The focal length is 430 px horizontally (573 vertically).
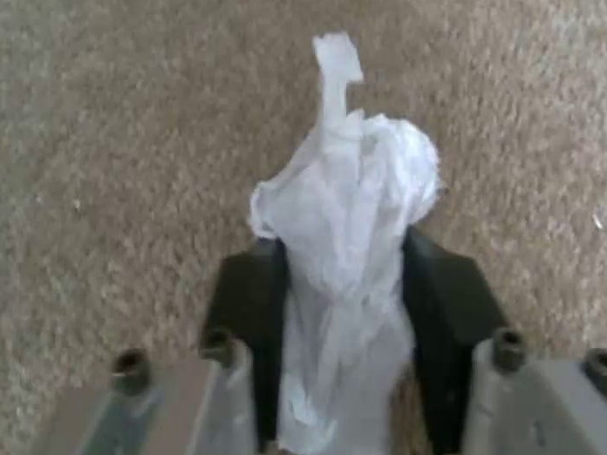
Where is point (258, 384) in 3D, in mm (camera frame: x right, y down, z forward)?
(-9, 24, 86)

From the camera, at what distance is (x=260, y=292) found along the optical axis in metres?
0.096

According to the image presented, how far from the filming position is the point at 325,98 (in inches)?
5.27

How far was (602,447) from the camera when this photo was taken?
5.7 centimetres

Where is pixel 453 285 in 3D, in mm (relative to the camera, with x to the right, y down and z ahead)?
(34, 10, 95)

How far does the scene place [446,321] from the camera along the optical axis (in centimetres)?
8.8

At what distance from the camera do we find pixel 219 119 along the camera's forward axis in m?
0.135

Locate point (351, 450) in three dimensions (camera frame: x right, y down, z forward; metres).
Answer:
(0.012, 0.041, 0.103)

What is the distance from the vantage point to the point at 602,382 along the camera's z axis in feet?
0.234

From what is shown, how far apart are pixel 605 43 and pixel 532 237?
68mm

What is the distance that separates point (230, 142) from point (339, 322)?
55 millimetres

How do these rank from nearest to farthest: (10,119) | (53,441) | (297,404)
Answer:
(53,441) → (297,404) → (10,119)

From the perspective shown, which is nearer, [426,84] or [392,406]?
[392,406]

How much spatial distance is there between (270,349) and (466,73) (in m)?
0.102

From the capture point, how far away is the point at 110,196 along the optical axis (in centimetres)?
12.6

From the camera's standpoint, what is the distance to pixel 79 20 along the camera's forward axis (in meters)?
0.144

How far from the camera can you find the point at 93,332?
0.114 metres

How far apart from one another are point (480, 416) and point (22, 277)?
0.395 feet

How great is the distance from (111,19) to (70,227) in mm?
57

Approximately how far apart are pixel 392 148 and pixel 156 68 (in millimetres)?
79

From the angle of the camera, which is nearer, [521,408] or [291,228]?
[521,408]

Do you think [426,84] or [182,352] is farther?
[426,84]

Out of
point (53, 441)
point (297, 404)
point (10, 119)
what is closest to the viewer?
point (53, 441)
